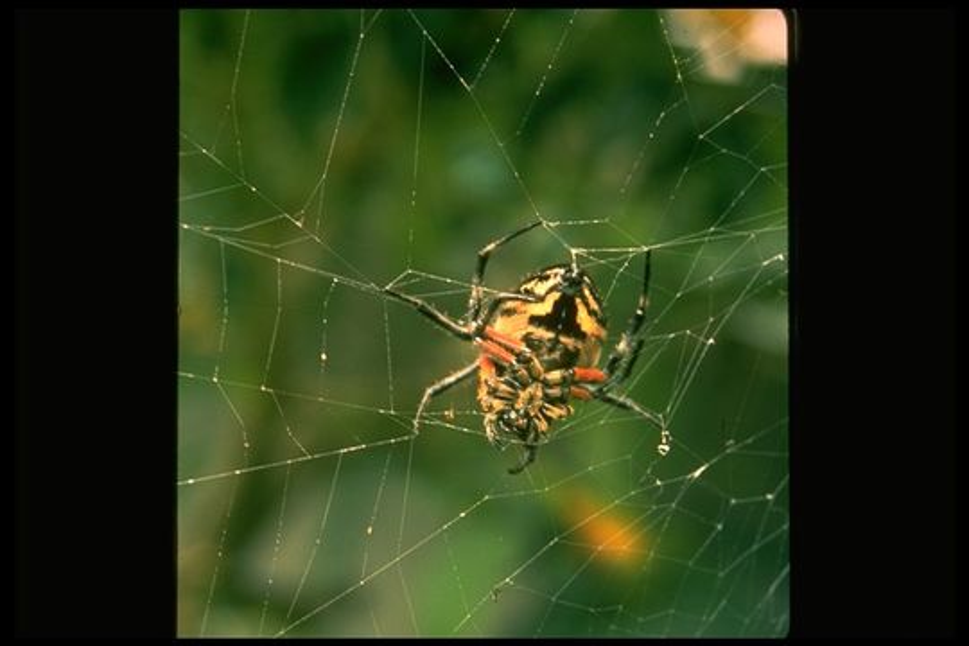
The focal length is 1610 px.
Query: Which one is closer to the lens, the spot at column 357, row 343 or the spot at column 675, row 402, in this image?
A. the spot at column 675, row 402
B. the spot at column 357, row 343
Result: B.
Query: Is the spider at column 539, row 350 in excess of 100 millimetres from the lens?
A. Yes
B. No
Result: A.
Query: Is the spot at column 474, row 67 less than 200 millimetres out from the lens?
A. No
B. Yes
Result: B.
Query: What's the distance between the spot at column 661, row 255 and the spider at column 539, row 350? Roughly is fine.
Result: 17 millimetres
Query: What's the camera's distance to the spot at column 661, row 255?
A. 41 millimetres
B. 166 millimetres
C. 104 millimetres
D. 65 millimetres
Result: B.
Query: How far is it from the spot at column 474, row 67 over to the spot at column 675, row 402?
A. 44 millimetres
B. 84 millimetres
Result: A.
